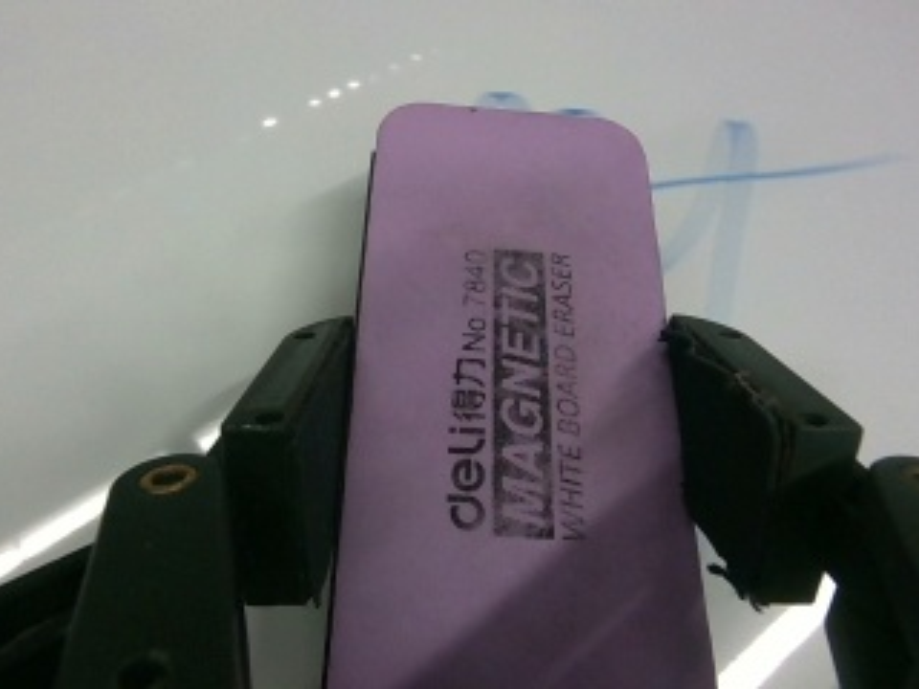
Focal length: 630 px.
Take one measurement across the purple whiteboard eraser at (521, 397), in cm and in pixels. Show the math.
True size ≈ 4.4 cm
Edge pixels: (354, 397), (670, 397)
Apparent size = 670 - 354 = 316 px
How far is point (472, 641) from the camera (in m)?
0.073
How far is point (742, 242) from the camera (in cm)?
14.6
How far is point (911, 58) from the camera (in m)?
0.179
